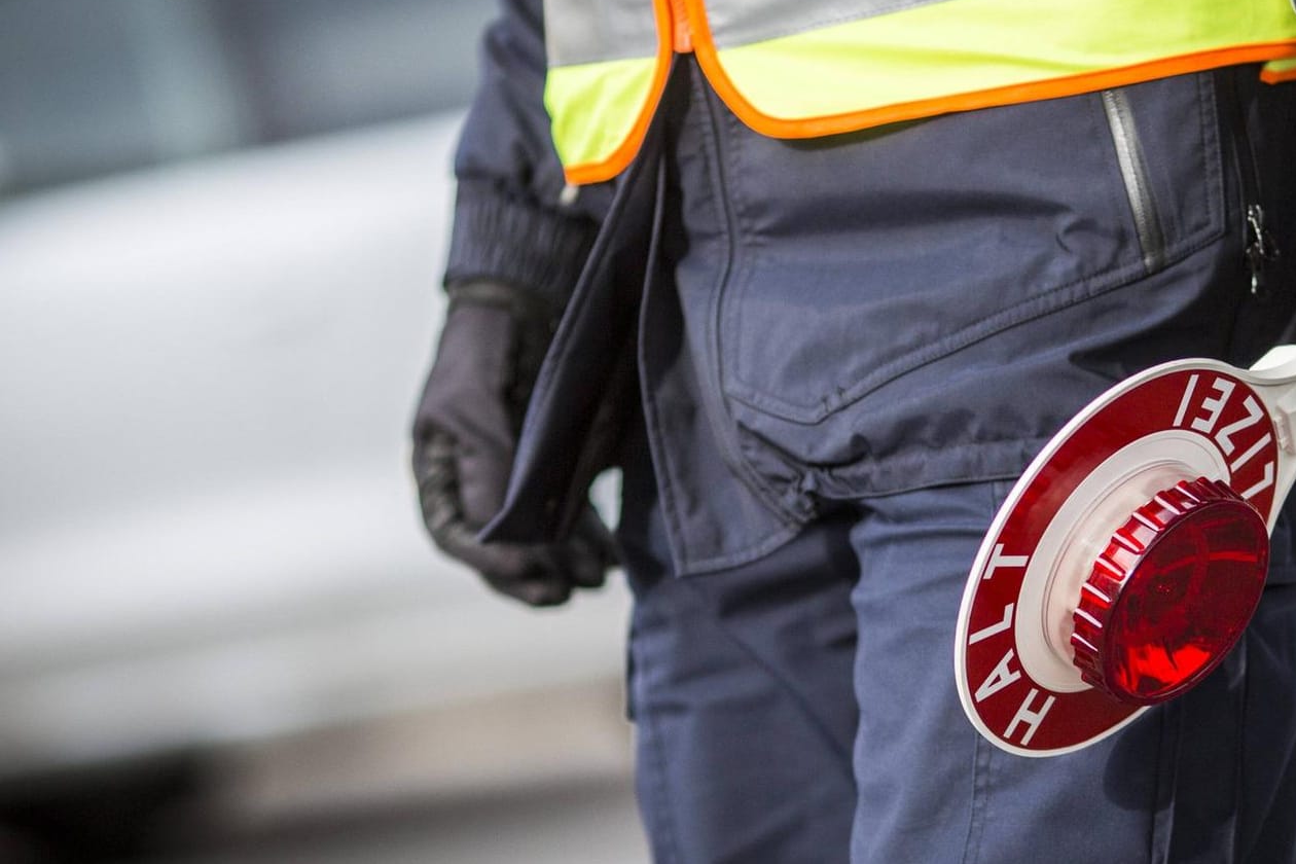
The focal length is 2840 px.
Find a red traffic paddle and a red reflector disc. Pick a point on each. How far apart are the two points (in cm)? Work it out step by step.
Red traffic paddle: pixel (1148, 535), depth ≈ 110.3 cm
Red reflector disc: pixel (1172, 594), depth ≈ 112.1 cm
Gap in the image plane ≈ 2.7 cm
Depth gap = 112.1 - 110.3 = 1.8 cm
Straight-line distance = √(gap in the image plane² + depth gap²) = √(2.7² + 1.8²) = 3.2 cm
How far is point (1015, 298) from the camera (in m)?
1.204
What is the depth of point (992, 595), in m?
1.102
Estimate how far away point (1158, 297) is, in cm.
119.4
